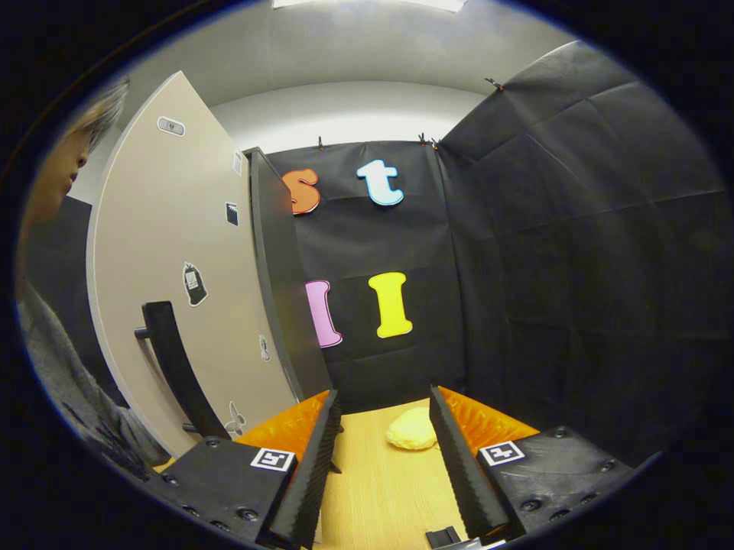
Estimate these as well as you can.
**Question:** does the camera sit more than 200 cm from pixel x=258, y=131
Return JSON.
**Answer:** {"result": false}

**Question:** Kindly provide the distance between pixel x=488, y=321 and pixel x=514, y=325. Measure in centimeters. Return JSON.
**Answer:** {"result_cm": 13.5}

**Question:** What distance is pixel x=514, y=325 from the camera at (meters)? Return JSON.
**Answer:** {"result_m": 0.767}

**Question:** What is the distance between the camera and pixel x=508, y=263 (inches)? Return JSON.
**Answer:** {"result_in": 30.7}

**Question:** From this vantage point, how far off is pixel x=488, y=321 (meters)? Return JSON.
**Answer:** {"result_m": 0.893}

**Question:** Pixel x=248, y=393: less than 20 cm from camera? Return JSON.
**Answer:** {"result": false}

